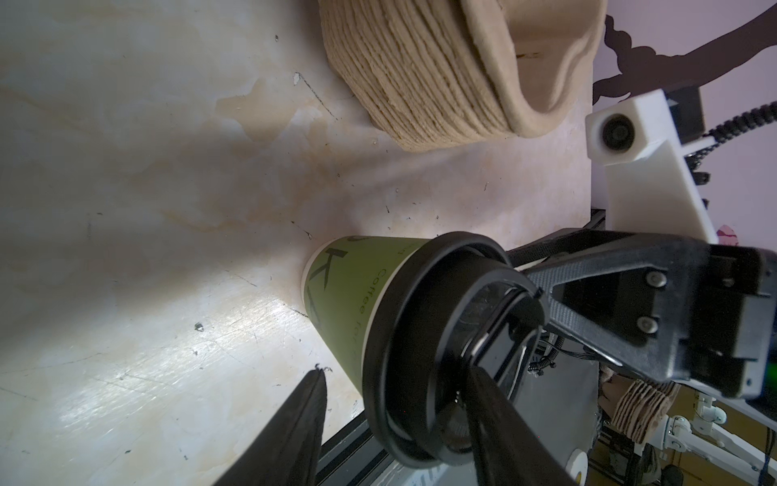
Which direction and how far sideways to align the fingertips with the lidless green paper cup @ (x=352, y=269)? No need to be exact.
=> Left: 2 cm.
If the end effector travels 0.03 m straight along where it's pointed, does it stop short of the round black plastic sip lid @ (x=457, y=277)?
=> No.
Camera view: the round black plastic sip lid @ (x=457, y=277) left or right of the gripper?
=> Right.
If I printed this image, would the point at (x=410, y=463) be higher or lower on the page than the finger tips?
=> Lower.
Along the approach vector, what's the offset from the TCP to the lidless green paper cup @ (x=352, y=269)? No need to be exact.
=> 5 cm.
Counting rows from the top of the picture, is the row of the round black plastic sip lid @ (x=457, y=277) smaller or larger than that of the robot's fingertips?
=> Smaller.
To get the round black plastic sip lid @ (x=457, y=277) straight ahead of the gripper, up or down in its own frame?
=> Up.
